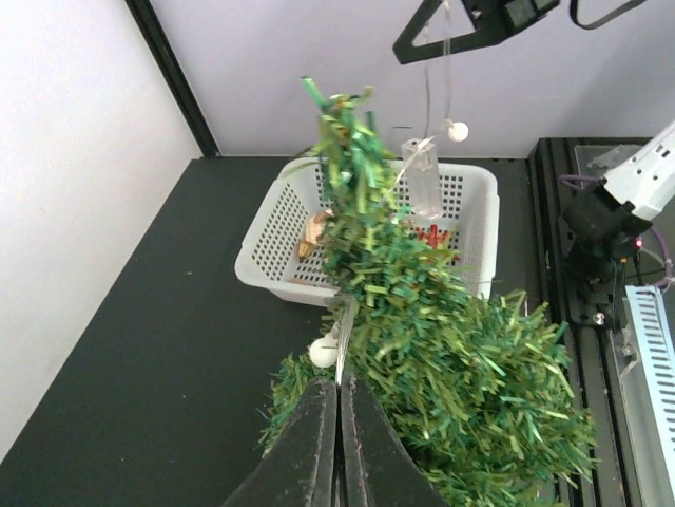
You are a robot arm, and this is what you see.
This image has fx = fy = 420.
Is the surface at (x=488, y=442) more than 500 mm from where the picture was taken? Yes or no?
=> no
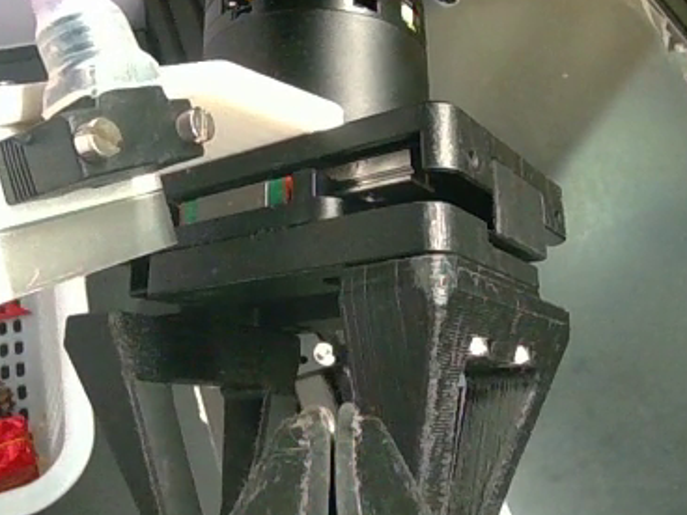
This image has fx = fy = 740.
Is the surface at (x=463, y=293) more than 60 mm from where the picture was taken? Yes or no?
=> yes
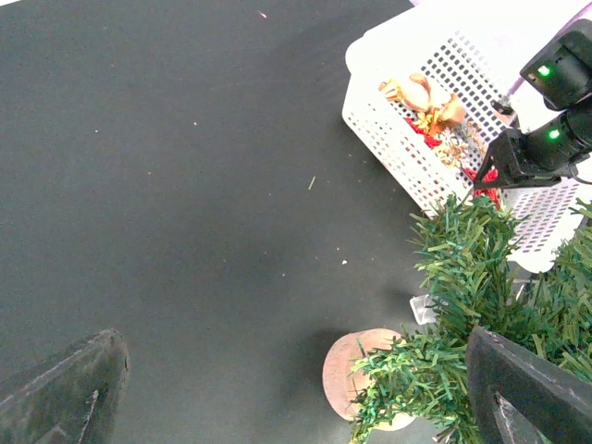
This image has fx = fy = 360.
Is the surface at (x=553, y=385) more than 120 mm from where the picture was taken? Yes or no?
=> no
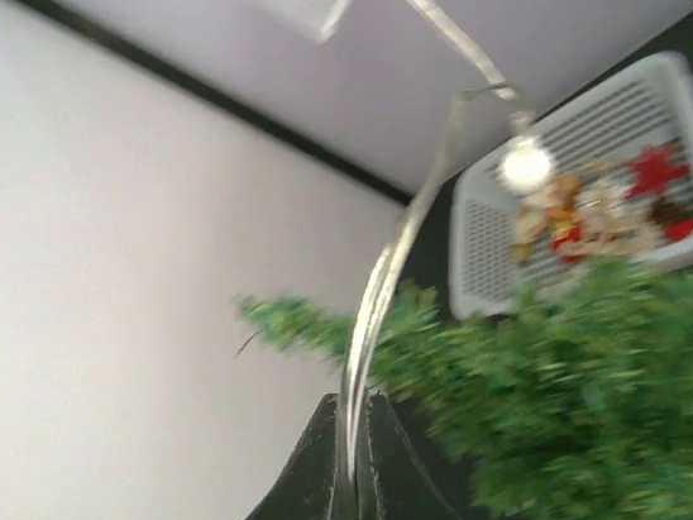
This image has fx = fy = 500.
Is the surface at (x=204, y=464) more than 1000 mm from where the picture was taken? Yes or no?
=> no
